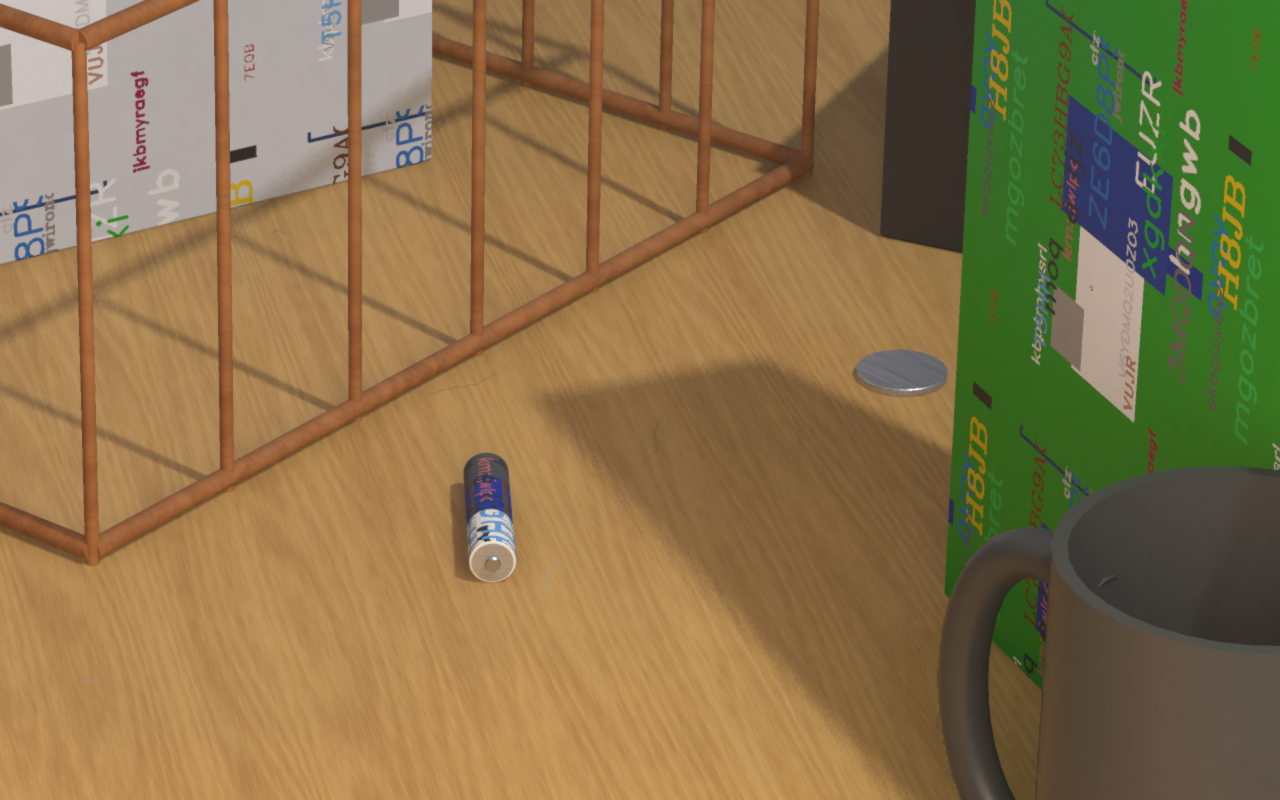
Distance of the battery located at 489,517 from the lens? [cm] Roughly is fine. 121 centimetres.
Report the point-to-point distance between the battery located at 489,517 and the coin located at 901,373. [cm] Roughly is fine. 14 centimetres.
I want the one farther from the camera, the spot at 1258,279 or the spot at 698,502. The spot at 698,502.
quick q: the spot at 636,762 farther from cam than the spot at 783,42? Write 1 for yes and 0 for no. 0
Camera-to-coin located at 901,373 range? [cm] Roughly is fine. 130 centimetres.
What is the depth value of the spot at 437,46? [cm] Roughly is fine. 147 centimetres.
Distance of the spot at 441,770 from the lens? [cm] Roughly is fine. 113 centimetres.
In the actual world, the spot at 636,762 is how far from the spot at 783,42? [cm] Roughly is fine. 40 centimetres.
